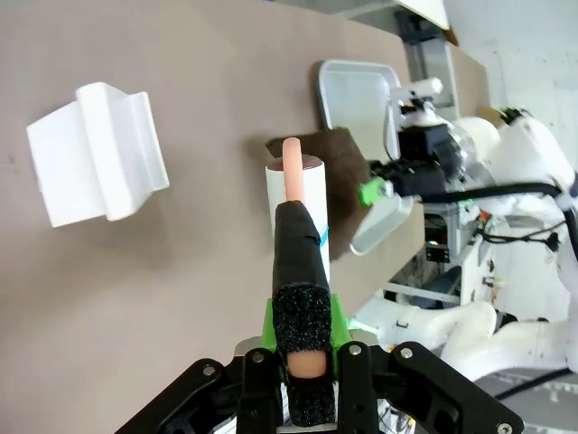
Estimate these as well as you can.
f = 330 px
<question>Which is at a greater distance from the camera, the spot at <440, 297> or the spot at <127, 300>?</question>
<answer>spot at <440, 297></answer>
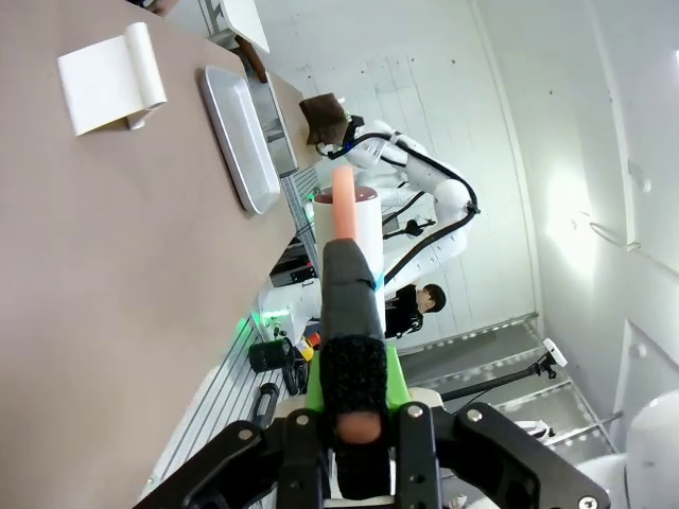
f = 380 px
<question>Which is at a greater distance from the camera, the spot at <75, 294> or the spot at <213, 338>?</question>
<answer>spot at <213, 338></answer>
